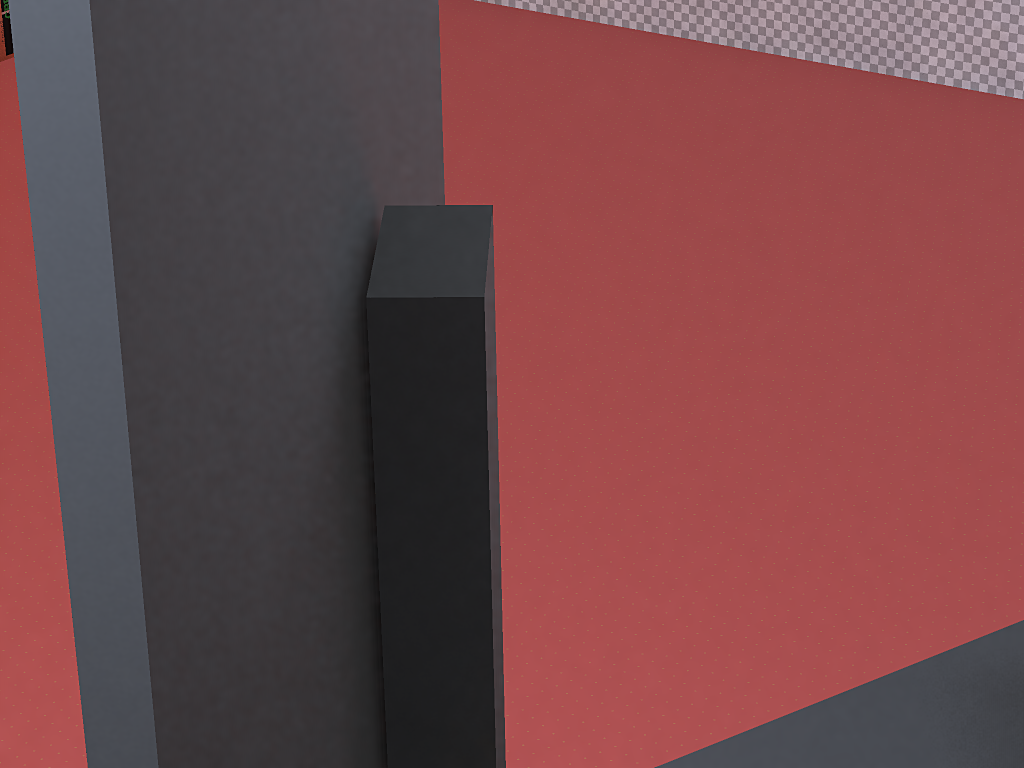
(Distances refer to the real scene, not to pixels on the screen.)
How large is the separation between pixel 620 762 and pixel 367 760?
1.65 metres

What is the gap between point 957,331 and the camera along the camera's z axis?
118.34 inches

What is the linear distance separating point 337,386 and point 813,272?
8.921ft

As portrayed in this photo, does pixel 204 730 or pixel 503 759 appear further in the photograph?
pixel 503 759

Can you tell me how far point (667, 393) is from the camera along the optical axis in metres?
2.86

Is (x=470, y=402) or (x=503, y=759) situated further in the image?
(x=503, y=759)

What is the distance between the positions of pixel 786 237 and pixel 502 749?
2695 mm

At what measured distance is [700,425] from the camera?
2.79 m

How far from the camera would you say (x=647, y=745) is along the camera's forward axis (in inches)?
87.03

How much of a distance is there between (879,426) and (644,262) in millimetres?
538

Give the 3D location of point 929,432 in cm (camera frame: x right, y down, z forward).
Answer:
(44.9, 5.2, 276.1)

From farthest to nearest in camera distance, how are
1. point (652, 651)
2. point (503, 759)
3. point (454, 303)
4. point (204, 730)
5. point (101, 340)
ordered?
1. point (652, 651)
2. point (503, 759)
3. point (454, 303)
4. point (204, 730)
5. point (101, 340)

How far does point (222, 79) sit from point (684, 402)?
2.51 meters

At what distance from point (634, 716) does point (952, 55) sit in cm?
183.2

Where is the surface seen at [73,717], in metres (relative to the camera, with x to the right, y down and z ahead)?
(-0.388, 0.295, 2.269)

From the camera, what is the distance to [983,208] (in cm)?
337.0

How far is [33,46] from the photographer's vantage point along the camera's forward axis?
0.25 meters

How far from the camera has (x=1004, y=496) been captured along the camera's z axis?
8.601ft

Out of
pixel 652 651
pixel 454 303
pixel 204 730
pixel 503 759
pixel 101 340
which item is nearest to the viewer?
pixel 101 340

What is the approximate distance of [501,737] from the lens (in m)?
0.63

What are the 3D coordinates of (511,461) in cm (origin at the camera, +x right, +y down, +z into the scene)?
(-0.1, 8.2, 271.6)

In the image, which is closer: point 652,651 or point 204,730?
point 204,730

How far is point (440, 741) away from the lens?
1.929 ft
